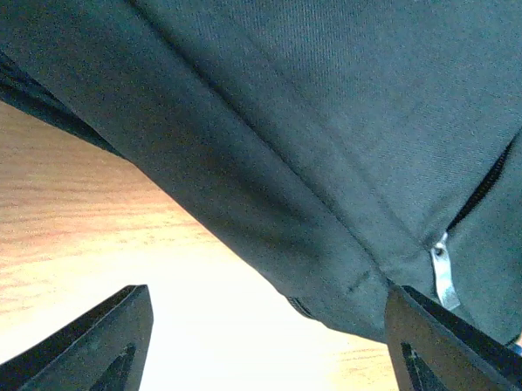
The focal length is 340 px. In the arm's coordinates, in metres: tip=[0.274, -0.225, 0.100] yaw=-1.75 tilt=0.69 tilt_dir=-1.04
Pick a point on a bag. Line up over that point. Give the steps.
Bag: at (326, 116)
Where the gripper would land: (175, 251)
Offset right in the image ≈ 0.013 m
Offset up in the image ≈ 0.053 m
Image right, in the arm's axes = (cos(yaw), sin(yaw)) = (cos(-1.75), sin(-1.75)) = (-0.178, -0.984)
Image up, in the arm's axes = (-sin(yaw), cos(yaw)) = (0.984, -0.178)
Move = offset right × image right + offset up × image up = 0.013 × (-0.178, -0.984) + 0.053 × (0.984, -0.178) = (0.050, -0.022) m
New position = tip + move = (0.274, -0.225) + (0.050, -0.022) = (0.324, -0.247) m
Length of the move = √(0.050² + (-0.022)²) = 0.055 m
Lined up to begin with (within 0.02 m)? 0.055 ≥ 0.02, so no
